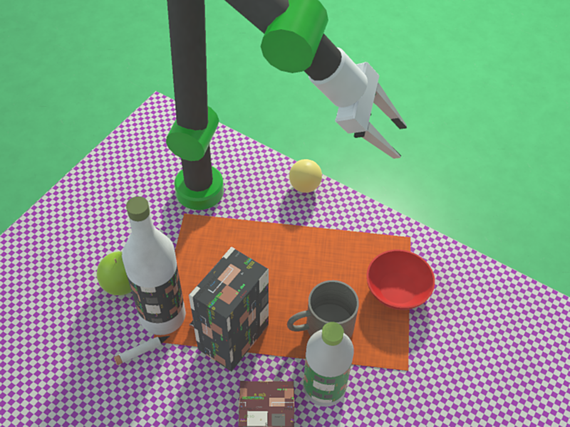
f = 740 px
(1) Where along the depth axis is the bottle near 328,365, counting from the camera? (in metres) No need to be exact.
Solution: 1.0 m
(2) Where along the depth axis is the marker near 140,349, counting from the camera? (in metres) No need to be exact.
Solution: 1.2 m
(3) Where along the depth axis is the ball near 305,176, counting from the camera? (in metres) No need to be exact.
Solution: 1.4 m
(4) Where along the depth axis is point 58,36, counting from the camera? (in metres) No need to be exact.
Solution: 3.0 m
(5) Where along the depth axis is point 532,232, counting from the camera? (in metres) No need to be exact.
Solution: 2.5 m
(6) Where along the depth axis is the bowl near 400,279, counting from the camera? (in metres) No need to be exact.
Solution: 1.3 m
